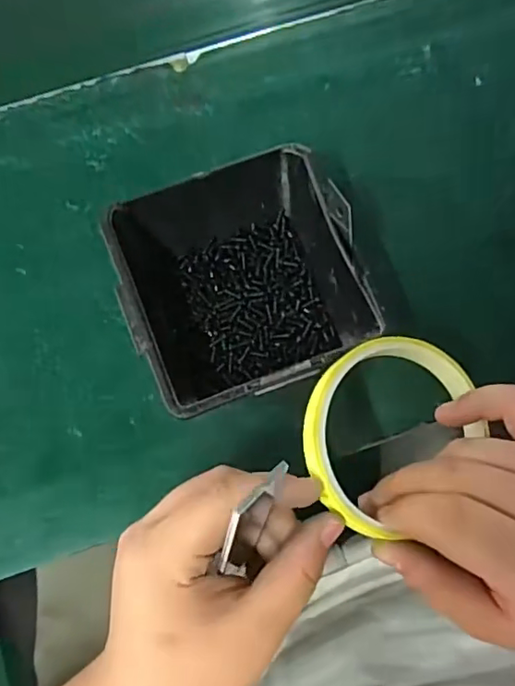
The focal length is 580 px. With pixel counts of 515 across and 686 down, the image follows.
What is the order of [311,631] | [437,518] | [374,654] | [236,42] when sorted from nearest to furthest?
[437,518] → [374,654] → [311,631] → [236,42]

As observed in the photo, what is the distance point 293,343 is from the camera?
0.34 metres

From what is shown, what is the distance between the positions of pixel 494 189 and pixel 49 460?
33.2cm

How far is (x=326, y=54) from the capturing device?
40.6 centimetres

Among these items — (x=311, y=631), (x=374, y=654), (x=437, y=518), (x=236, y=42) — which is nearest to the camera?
(x=437, y=518)

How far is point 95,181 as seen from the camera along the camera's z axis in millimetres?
380

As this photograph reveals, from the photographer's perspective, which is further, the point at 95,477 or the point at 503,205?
the point at 503,205

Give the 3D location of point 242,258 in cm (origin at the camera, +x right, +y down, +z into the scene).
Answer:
(-0.9, -4.9, 35.3)

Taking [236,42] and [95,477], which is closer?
[95,477]

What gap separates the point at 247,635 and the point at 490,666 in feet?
0.52

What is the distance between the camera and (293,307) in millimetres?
343

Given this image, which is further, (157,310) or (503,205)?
(503,205)

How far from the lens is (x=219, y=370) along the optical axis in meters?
0.34

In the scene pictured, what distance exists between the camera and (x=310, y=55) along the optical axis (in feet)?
1.33

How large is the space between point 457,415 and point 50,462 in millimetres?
226

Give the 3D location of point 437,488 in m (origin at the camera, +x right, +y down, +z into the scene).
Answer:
(0.070, 0.057, 0.220)

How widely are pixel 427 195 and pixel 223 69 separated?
16.0cm

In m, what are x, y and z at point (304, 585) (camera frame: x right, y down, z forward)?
(0.019, 0.097, 0.221)

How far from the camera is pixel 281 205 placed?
359mm

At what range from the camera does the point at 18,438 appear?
33.3cm

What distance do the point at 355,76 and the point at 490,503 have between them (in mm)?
306

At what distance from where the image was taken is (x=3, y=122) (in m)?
0.39

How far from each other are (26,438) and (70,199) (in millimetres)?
152
